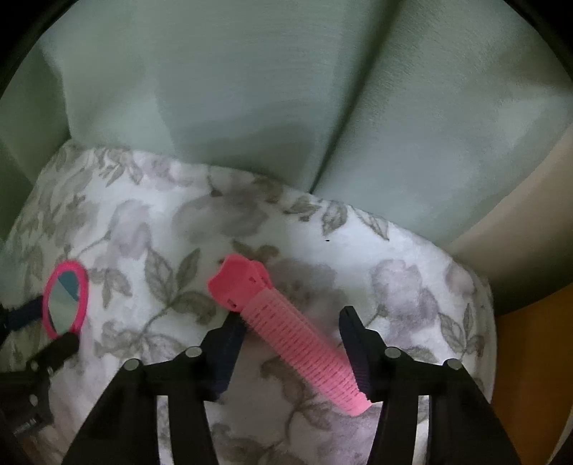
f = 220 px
The spot at pixel [205, 87] nearer to the lens than the spot at pixel [115, 269]?

Yes

Which one is closer up, the spot at pixel [321, 357] or the spot at pixel [317, 242]?

The spot at pixel [321, 357]

What's the range from the camera to the spot at pixel [249, 158]? Roughly is fine.

Roughly 14 cm

How far from the camera would you say the spot at pixel [194, 204] is? Roughly is fine.

Roughly 15 cm

Give the depth of the spot at pixel [464, 268] relative to the camera. Roughly is fine.

Roughly 15 cm

Determine the distance from the spot at pixel [464, 268] to the spot at pixel [249, 158]. Roughly is fine.

Roughly 20 cm

The spot at pixel [194, 204] from the spot at pixel [321, 357], distance? Roughly is fine.

Roughly 14 cm

How far is the spot at pixel [205, 87] away from the spot at pixel [115, 269]? Roughly is fine.

Roughly 13 cm

